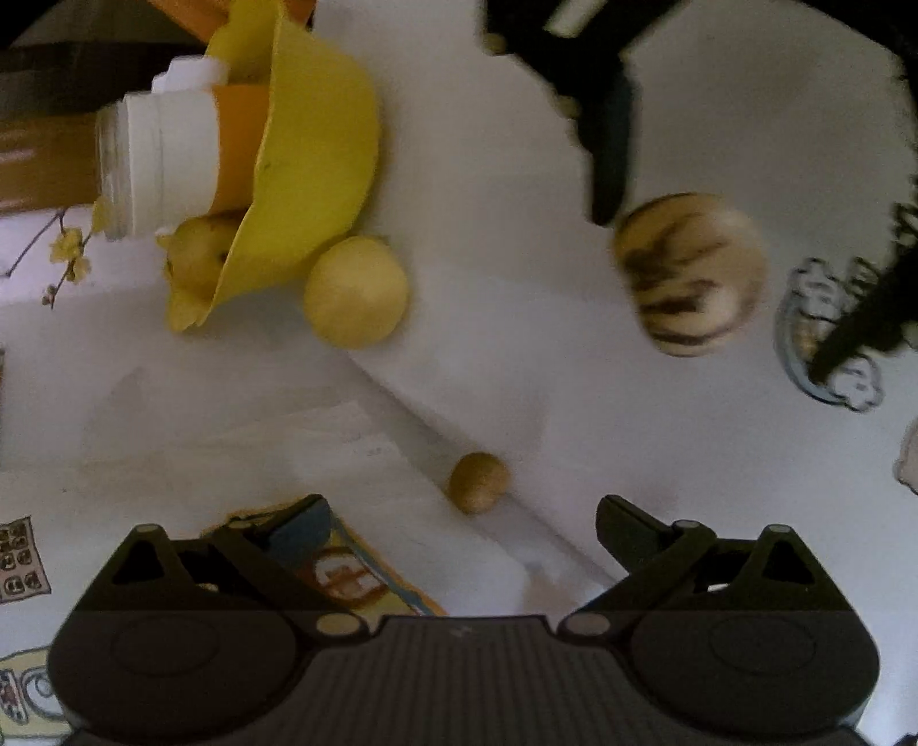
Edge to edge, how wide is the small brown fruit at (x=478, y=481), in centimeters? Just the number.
3.0

